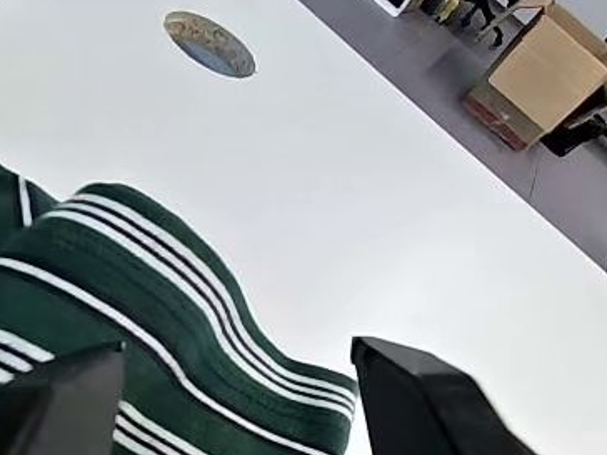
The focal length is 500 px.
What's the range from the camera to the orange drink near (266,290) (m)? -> No orange drink in view, so I can't say.
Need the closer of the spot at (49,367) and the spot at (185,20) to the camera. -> the spot at (49,367)
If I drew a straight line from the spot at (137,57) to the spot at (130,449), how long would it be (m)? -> 0.20 metres
